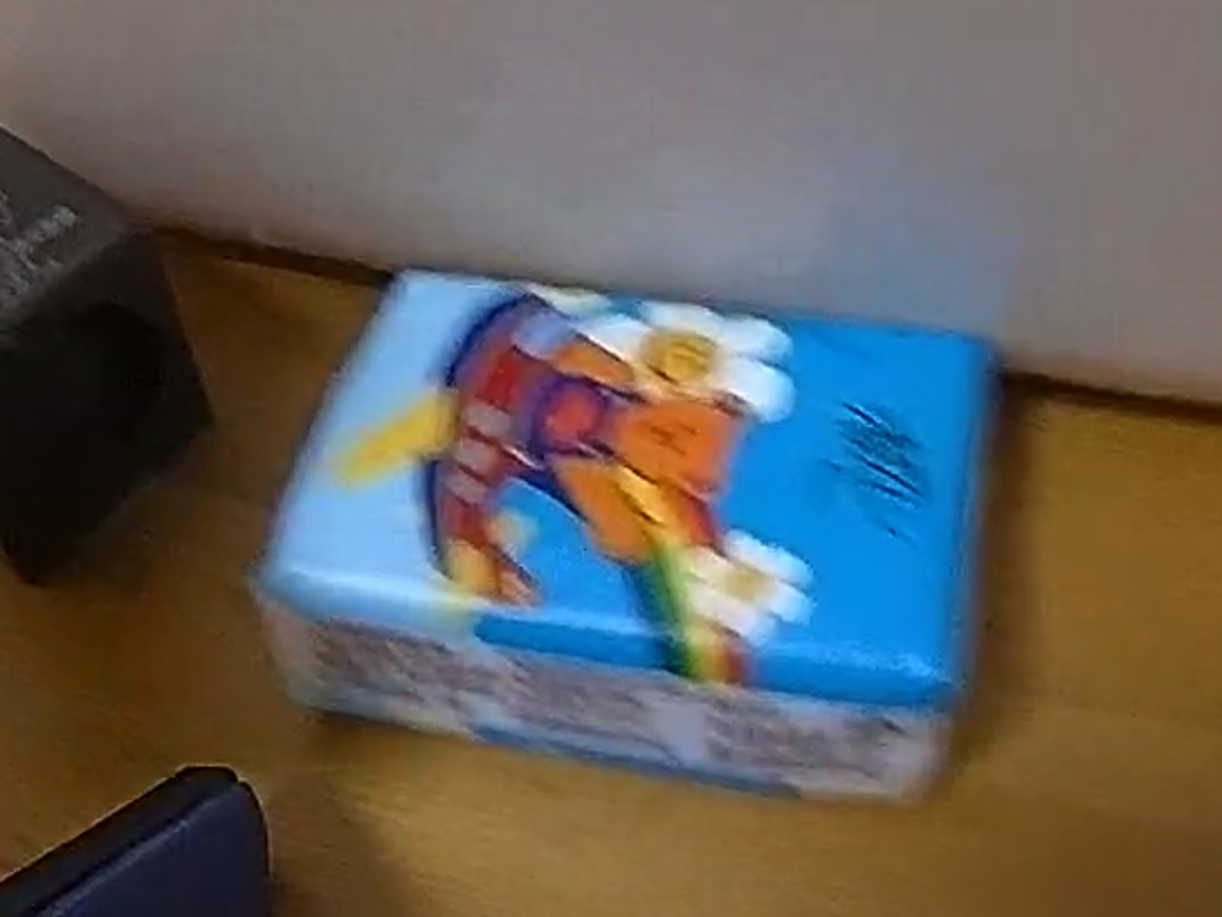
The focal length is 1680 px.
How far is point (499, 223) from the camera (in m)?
0.172
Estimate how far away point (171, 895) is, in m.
0.110
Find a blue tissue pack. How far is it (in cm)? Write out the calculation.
Location: (672, 538)
Endpoints: (287, 488), (971, 576)
Apparent size = sqrt((971 - 287)^2 + (576 - 488)^2) = 690 px
Real size: about 6.6 cm
Depth = focal length * real size / apparent size = 1680 * 6.6 / 690 = 16.1 cm
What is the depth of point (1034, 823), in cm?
15.8
